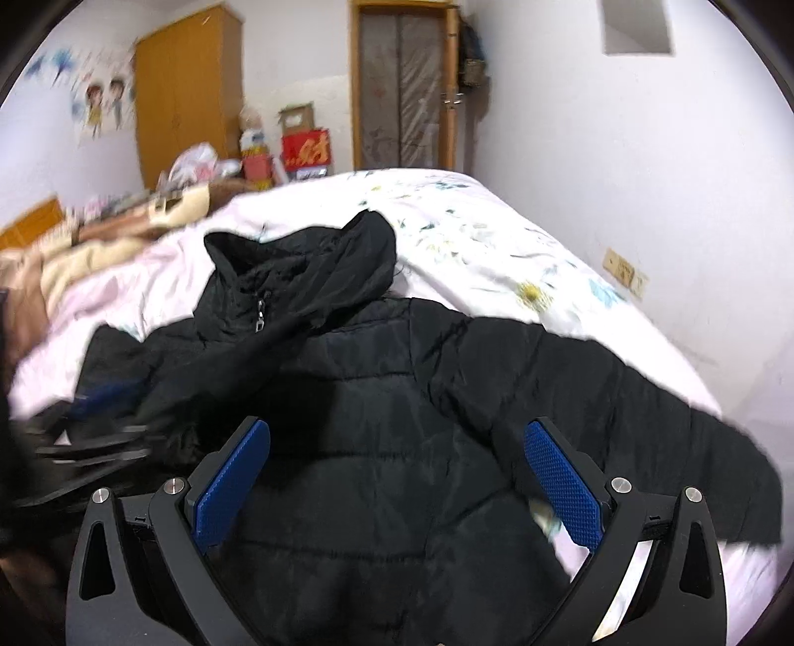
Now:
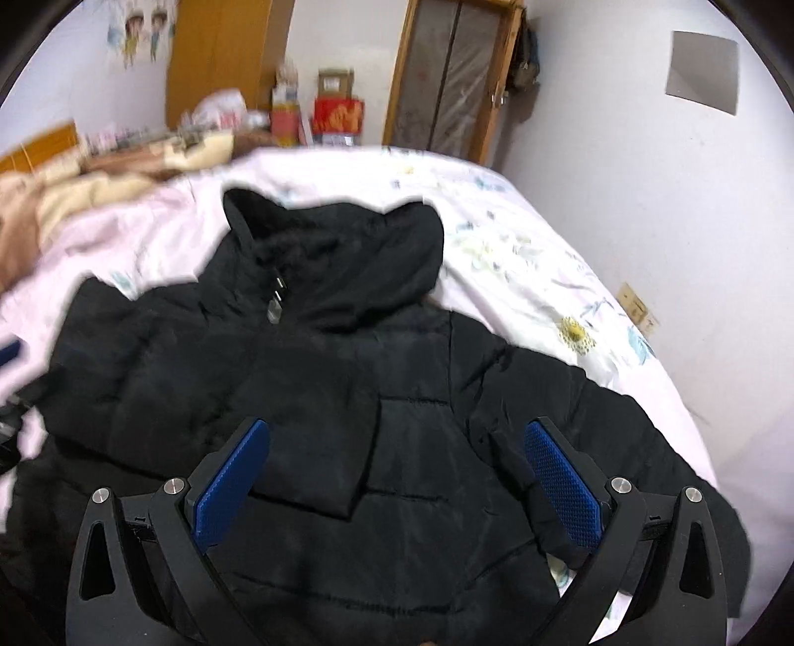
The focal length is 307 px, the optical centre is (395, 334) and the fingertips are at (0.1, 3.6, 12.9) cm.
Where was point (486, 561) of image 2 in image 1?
[460, 507]
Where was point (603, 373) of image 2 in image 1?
[564, 324]
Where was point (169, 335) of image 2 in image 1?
[174, 362]
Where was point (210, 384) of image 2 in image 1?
[210, 395]
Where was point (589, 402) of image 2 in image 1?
[548, 353]
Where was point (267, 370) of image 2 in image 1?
[256, 375]
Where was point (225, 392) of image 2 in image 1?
[223, 400]
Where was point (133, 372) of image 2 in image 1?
[146, 395]
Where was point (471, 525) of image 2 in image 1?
[442, 476]
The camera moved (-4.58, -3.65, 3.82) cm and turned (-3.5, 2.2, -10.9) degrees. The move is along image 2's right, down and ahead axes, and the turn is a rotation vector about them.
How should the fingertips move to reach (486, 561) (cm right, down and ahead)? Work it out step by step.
Same point in image 1: (460, 507)
Lens distortion: too large to triangulate
Estimated depth ≈ 15.9 cm
Right of the camera ≈ 6.2 cm
Down from the camera ≈ 15.4 cm
Offset = (right, down, depth) − fingertips = (6.2, 15.4, 15.9) − (0.1, 3.6, 12.9) = (6.1, 11.8, 3.0) cm
If I closed now, would that point be between the fingertips? no
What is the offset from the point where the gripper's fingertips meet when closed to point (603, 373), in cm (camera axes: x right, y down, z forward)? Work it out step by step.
Same point in image 1: (564, 324)
Lens distortion: too large to triangulate
Estimated depth ≈ 27.0 cm
Right of the camera ≈ 22.3 cm
Down from the camera ≈ 4.2 cm
Offset = (right, down, depth) − fingertips = (22.3, 4.2, 27.0) − (0.1, 3.6, 12.9) = (22.2, 0.6, 14.1) cm
If I closed now, would that point be between the fingertips? no
